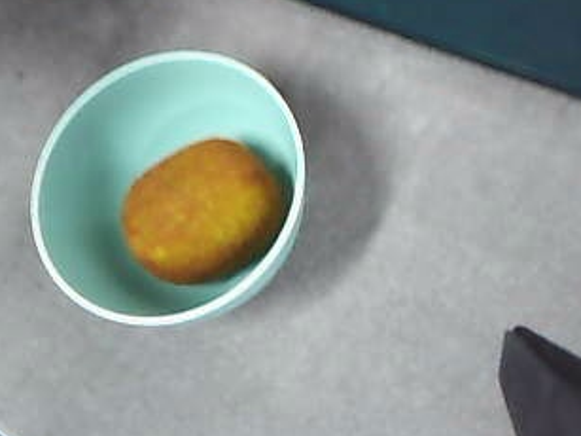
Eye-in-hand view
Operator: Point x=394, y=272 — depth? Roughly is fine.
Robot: Its depth is about 0.37 m.
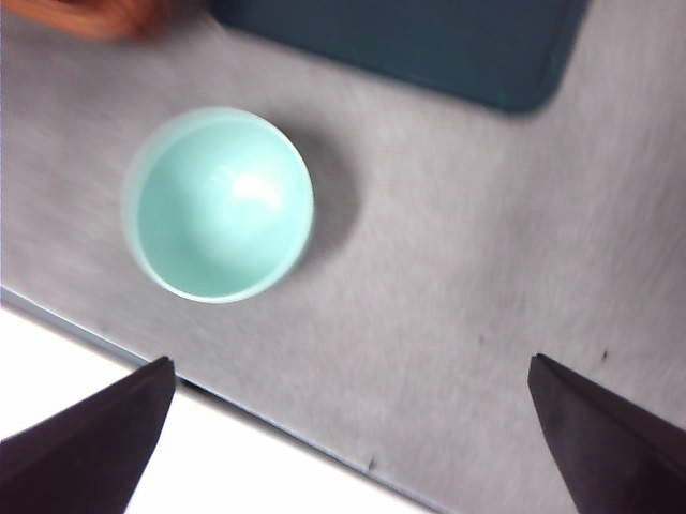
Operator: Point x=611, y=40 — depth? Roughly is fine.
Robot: Its depth is about 0.33 m.
